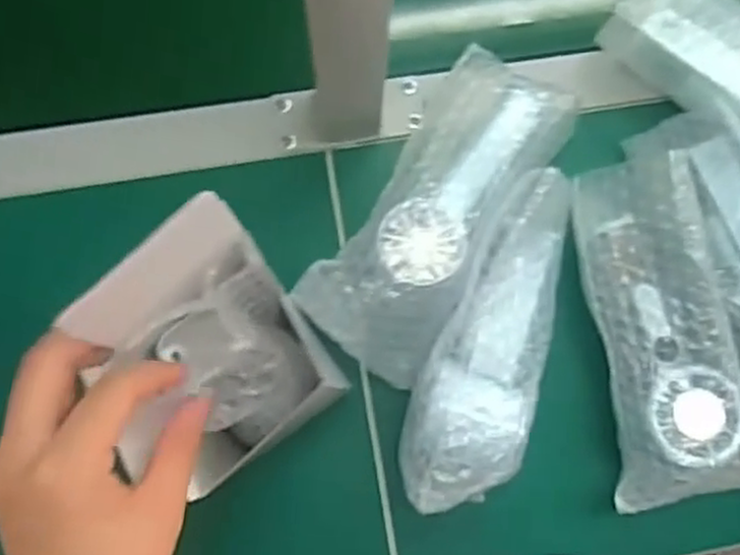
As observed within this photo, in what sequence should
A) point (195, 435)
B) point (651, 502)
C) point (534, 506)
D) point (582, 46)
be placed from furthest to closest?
1. point (534, 506)
2. point (582, 46)
3. point (651, 502)
4. point (195, 435)

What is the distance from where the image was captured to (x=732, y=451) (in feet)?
1.444

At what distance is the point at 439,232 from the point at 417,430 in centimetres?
11.4

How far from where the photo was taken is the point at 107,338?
29.7 cm

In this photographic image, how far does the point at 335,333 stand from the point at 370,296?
0.036 metres

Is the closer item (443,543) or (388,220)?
(388,220)

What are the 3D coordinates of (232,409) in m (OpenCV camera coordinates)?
(-0.058, 0.056, 0.337)

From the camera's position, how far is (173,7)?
2.678 feet

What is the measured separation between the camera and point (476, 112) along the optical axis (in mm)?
488

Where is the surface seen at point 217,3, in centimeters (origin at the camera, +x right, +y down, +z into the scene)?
(-15.7, -28.2, 81.8)

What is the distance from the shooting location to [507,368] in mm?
444

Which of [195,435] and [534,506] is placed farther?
[534,506]

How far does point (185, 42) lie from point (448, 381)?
21.89 inches

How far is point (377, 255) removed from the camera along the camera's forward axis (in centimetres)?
45.4

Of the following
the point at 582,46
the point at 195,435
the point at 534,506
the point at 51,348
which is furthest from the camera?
the point at 534,506

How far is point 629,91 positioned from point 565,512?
0.328m

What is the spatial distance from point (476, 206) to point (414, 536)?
31.3cm

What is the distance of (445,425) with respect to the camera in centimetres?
43.0

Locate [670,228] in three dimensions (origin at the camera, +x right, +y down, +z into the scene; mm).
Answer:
(167, -27, 430)

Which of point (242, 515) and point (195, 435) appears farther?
point (242, 515)

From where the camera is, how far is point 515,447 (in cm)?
44.2

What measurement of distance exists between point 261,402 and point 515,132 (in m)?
0.231

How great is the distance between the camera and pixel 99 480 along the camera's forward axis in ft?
0.899
